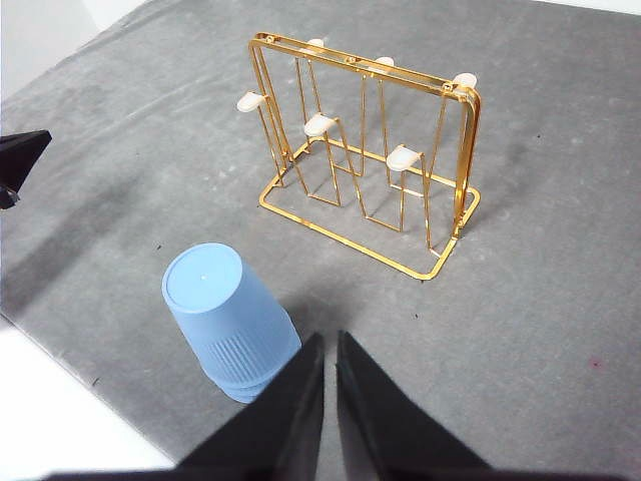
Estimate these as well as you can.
The cup holder at (372, 159) appears at a camera distance of 55 cm.
Depth comparison of the point at (100, 367) and the point at (535, 411): the farther is the point at (100, 367).
Between the point at (249, 276) and the point at (558, 194), the object deeper in the scene is the point at (558, 194).
The point at (221, 46) sits 76 cm from the camera.
Along the camera's viewing axis, the point at (432, 250) is 46 cm out.
The cup holder at (372, 159) and the point at (100, 367) are 37 cm apart.
